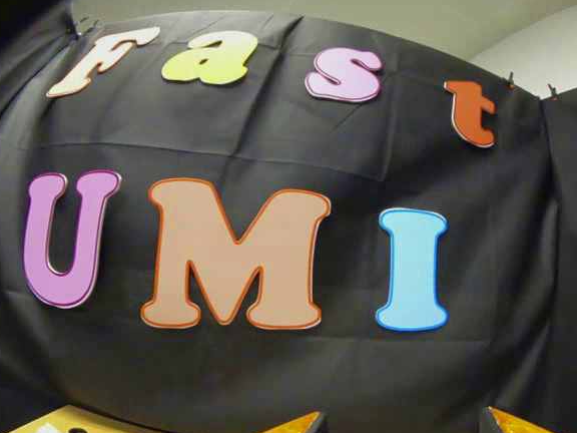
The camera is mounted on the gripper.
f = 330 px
[request] Is point <246, 355> nearer to the camera than point <528, 197>, or the other way round?
a. point <528, 197> b. point <246, 355>
[reply] b
[request] How far does point <172, 366> lie from the point of view of this shot?
a. 1405 millimeters b. 876 millimeters c. 547 millimeters d. 2251 millimeters
[reply] c
[request] the depth at point <439, 252>?
a. 2316 millimeters b. 1216 millimeters c. 639 millimeters d. 335 millimeters
[reply] c
[request] What is the distance between the camera and point <401, 92>?
a. 1175 millimeters b. 306 millimeters c. 751 millimeters d. 480 millimeters
[reply] c
[request] What distance is point <327, 394> from the camera at?
a. 172 millimeters b. 307 millimeters c. 547 millimeters d. 96 millimeters
[reply] c
[request] Depth estimate for point <194, 72>, please.
a. 1721 millimeters b. 715 millimeters c. 1110 millimeters d. 461 millimeters
[reply] b
